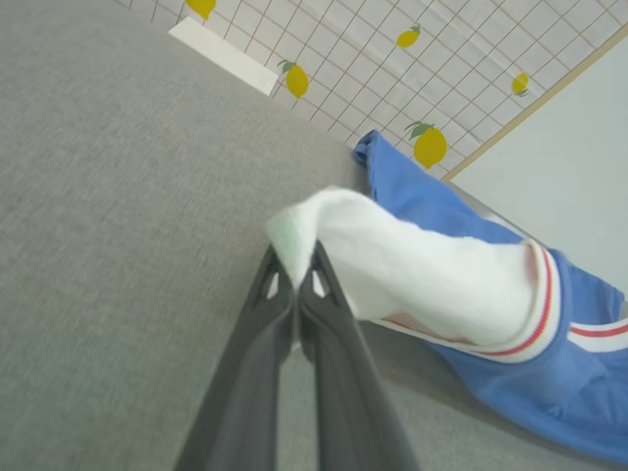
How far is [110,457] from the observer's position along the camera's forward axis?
121 millimetres

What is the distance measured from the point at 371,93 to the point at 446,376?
26.64 inches

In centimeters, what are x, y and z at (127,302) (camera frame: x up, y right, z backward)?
(-2.8, -7.7, -15.0)

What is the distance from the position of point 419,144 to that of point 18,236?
32.75 inches

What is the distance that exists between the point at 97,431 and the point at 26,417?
0.075 ft

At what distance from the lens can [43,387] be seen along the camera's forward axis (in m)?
0.120

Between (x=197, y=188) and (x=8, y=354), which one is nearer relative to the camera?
(x=8, y=354)

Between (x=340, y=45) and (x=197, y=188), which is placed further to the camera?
(x=340, y=45)

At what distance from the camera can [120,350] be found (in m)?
0.139

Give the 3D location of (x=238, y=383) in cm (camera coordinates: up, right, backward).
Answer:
(-2.5, -1.3, -6.4)

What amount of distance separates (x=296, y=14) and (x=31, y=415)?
2.464ft

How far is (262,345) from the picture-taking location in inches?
2.82

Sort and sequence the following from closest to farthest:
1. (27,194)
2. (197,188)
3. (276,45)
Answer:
1. (27,194)
2. (197,188)
3. (276,45)

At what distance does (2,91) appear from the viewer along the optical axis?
171 mm

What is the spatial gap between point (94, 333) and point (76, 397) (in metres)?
0.023

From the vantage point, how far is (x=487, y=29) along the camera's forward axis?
0.680m

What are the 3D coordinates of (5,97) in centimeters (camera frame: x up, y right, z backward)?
(6.9, -15.5, -17.0)

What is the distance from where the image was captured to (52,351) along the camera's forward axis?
0.126 m

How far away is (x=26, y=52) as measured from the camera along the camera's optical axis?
7.60 inches

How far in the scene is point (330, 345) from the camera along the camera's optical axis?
7.3cm

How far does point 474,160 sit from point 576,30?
29.8 cm

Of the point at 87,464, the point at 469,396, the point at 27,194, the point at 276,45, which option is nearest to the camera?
the point at 87,464
